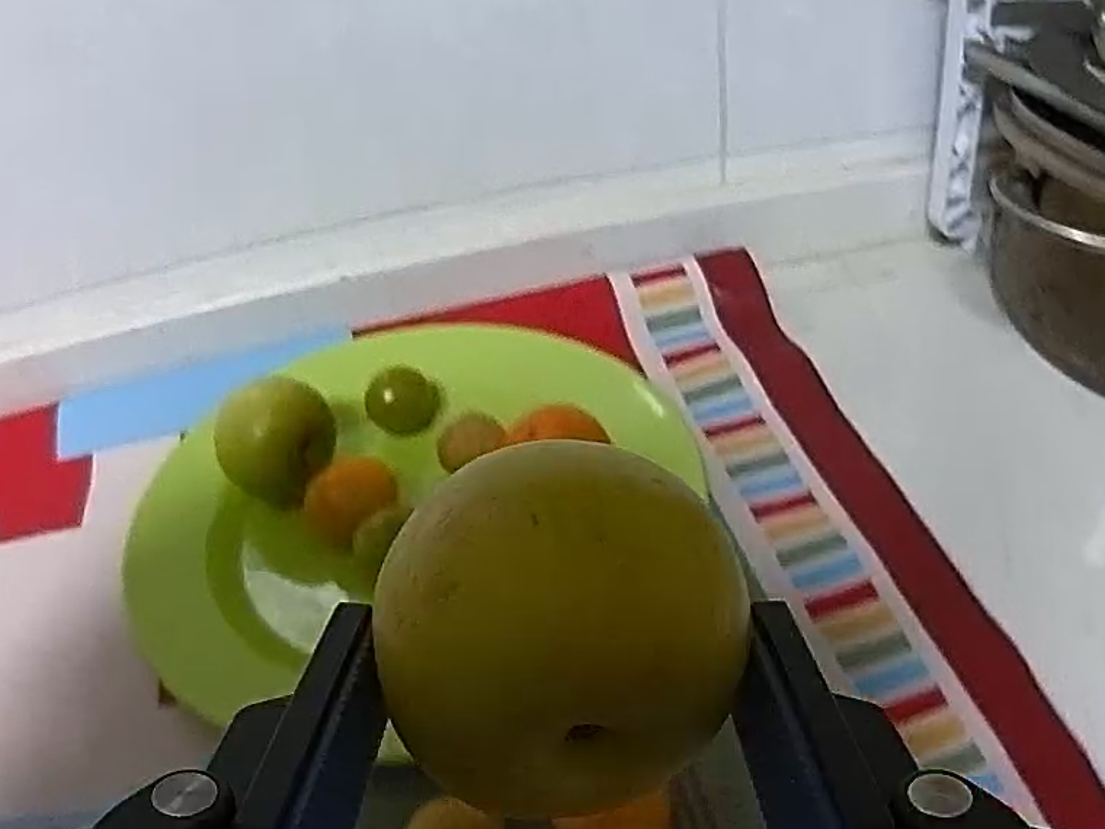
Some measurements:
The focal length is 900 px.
**Question:** In the real world, how wide is the pear?
**Answer:** 0.05 meters

**Question:** Which one is more in the foreground, the pear or the mat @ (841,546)?
**Answer:** the pear

